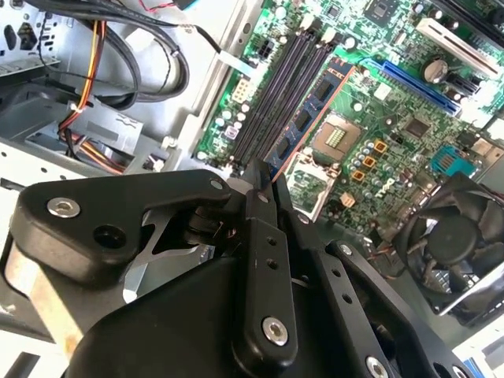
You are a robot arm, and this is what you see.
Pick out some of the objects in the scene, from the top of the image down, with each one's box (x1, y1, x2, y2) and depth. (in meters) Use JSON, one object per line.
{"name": "green motherboard", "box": [195, 0, 504, 240], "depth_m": 0.299}
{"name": "orange wire", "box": [60, 21, 106, 131], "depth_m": 0.240}
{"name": "orange wire", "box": [72, 135, 125, 173], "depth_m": 0.295}
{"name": "black cooling fan", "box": [395, 175, 504, 325], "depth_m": 0.251}

